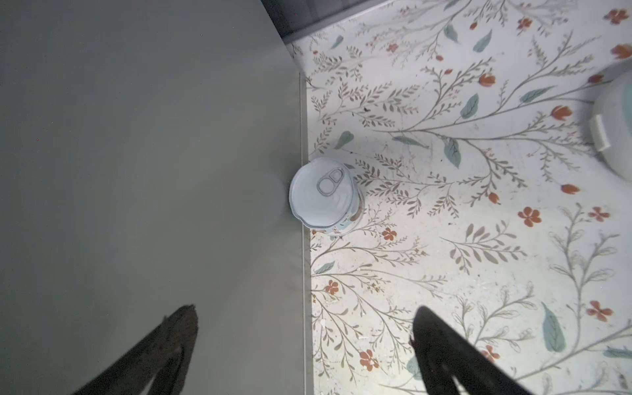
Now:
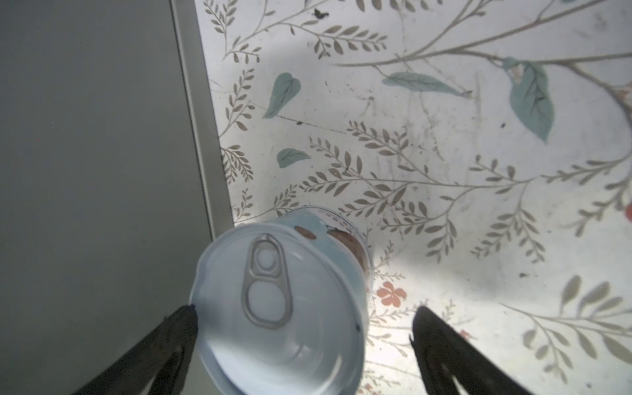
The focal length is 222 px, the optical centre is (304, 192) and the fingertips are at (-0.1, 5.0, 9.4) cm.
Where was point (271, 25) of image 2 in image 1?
[343, 111]
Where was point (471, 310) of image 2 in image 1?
[426, 241]
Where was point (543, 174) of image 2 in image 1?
[457, 181]
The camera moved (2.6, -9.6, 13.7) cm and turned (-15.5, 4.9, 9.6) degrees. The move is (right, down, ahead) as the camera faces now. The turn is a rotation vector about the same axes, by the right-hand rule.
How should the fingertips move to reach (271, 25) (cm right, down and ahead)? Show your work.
In image 1: (343, 111)
Lens distortion: small
Corrected for the turn = (343, 111) rotated by (15.5, -4.9, -9.6) degrees = (307, 30)
Disparity in x = 307 - 271 = 36 px
Pixels from centre = 307 - 304 = 3 px
Depth = (focal length × move right - pixels from centre × move ahead) / disparity = (222 × 2.6 - 3 × 13.7) / 36 = (577.2 - 41.1) / 36 = 536.1 / 36 = 14.9 cm
Right of the camera ≈ -2.2 cm
Down from the camera ≈ -10.6 cm
From the fingertips = (right, down, depth) - fingertips = (-2.2, -10.6, 14.9) - (-0.1, 5.0, 9.4) = (-2.1, -15.6, 5.5) cm
Between the fingers? no
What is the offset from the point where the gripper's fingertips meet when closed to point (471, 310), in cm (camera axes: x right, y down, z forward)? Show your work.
In image 1: (426, 241)
Lens distortion: small
Corrected for the turn = (426, 241) rotated by (15.5, -4.9, -9.6) degrees = (402, 161)
Disparity in y = 161 - 310 = -149 px
Pixels from centre = 161 - 192 = -31 px
Depth = (focal length × move down - pixels from centre × move ahead) / disparity = (222 × (-9.6) - (-31) × 13.7) / (-149) = (-2131.2 - (-424.7)) / (-149) = -1706.5 / (-149) = 11.5 cm
Right of the camera ≈ 8.7 cm
Down from the camera ≈ 5.8 cm
From the fingertips = (right, down, depth) - fingertips = (8.7, 5.8, 11.5) - (-0.1, 5.0, 9.4) = (8.8, 0.8, 2.1) cm
Between the fingers? no
